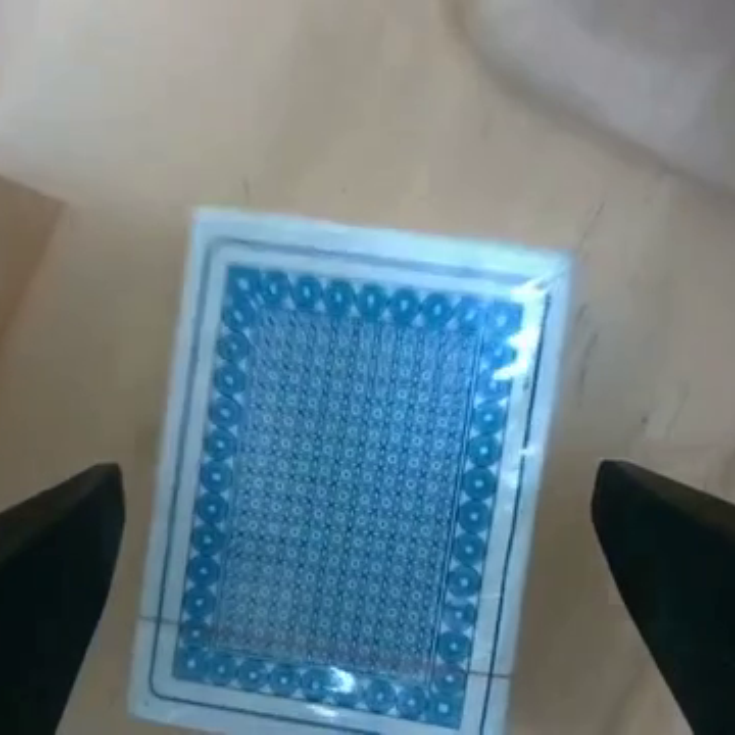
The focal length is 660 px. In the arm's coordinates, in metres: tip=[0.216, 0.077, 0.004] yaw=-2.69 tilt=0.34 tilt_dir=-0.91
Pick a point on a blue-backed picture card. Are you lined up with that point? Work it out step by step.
Blue-backed picture card: pixel (360, 480)
Spot straight below the gripper: (364, 484)
Offset right in the picture ≈ -0.001 m
Offset up in the picture ≈ 0.000 m
Picture right, in the arm's axes = (cos(yaw), sin(yaw)) = (cos(-2.69), sin(-2.69)) = (-0.900, -0.436)
Picture up, in the arm's axes = (-sin(yaw), cos(yaw)) = (0.436, -0.900)
Move = offset right × picture right + offset up × picture up = -0.001 × (-0.900, -0.436) + 0.000 × (0.436, -0.900) = (0.001, 0.000) m
New position = tip + move = (0.216, 0.077) + (0.001, 0.000) = (0.217, 0.077) m
Distance to move = √(0.001² + 0.000²) = 0.001 m
Lined up (within 0.02 m)? 0.001 < 0.02, so yes
